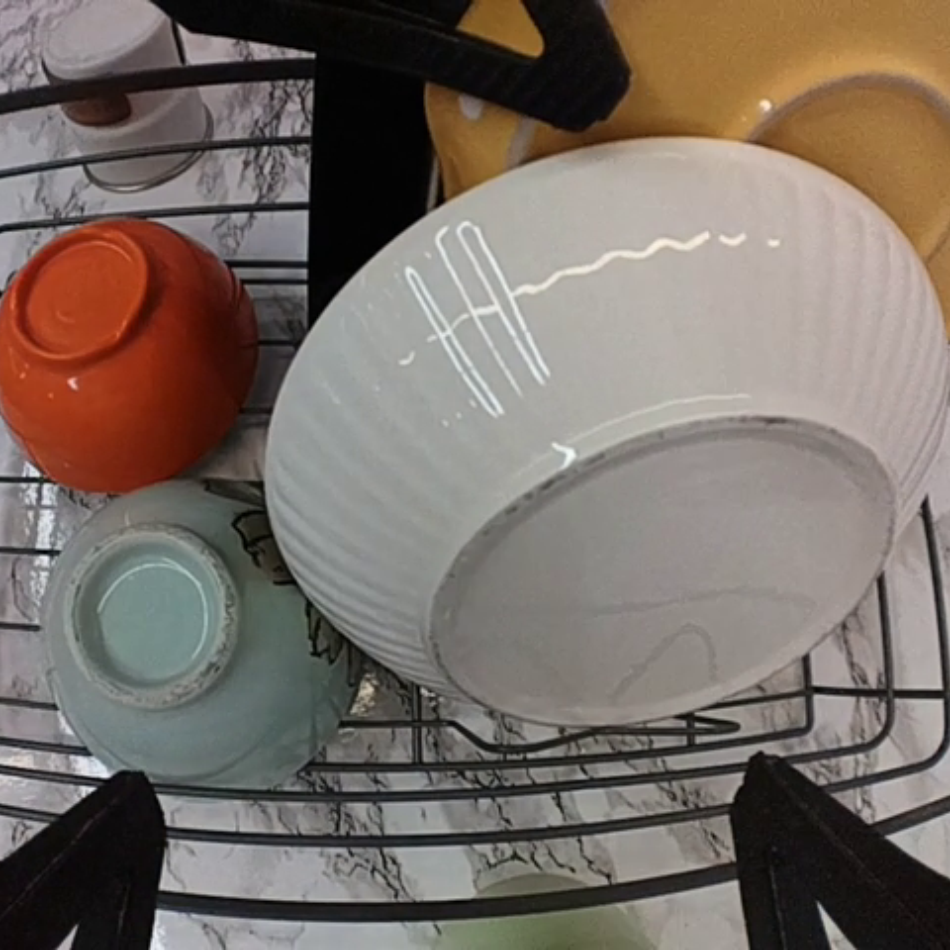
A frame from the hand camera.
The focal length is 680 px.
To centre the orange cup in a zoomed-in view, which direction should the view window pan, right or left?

left

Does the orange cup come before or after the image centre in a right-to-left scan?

after

